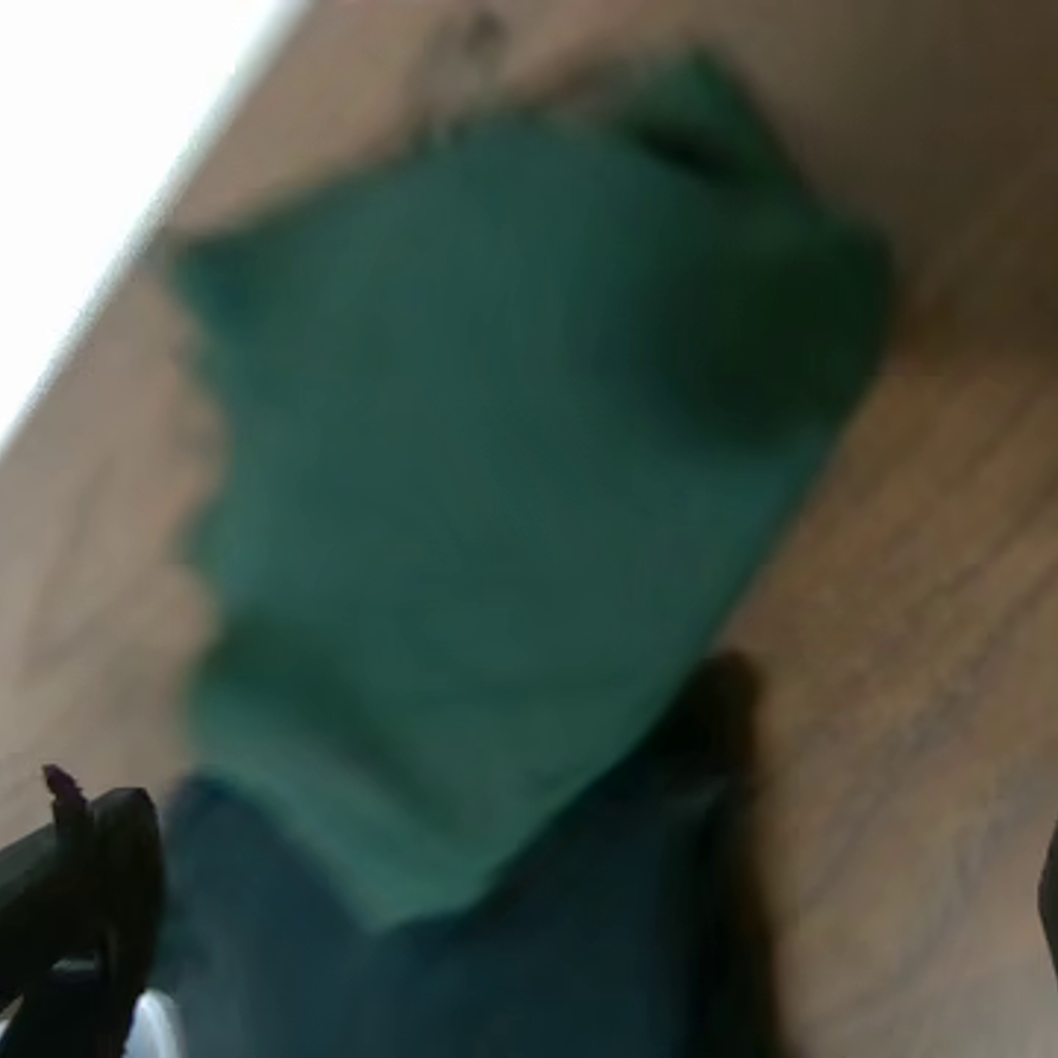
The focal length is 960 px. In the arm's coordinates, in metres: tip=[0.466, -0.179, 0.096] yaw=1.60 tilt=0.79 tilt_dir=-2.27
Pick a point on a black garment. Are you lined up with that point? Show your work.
Black garment: pixel (601, 959)
Where the gripper would land if it went straight down: (929, 746)
Gap right in the image ≈ -0.055 m
Gap up in the image ≈ -0.043 m
Image right, in the arm's axes = (cos(yaw), sin(yaw)) = (cos(1.60), sin(1.60)) = (-0.029, 1.000)
Image up, in the arm's axes = (-sin(yaw), cos(yaw)) = (-1.000, -0.029)
Move = gap right × image right + gap up × image up = -0.055 × (-0.029, 1.000) + (-0.043) × (-1.000, -0.029) = (0.045, -0.054) m
New position = tip + move = (0.466, -0.179) + (0.045, -0.054) = (0.511, -0.233) m
Distance to move = √(0.045² + (-0.054)²) = 0.070 m
Lined up (within 0.02 m)? 0.070 ≥ 0.02, so no
